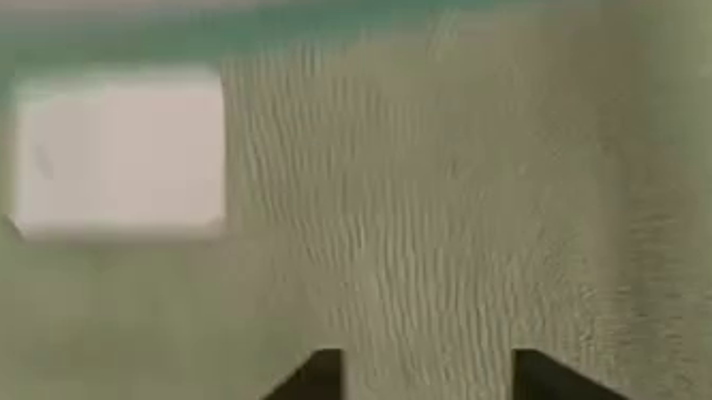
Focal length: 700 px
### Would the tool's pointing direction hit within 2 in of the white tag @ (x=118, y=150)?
no

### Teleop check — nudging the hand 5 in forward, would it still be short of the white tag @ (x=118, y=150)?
no

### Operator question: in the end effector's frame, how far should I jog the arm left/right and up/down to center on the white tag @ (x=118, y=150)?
2.7 in to the left, 0.9 in up

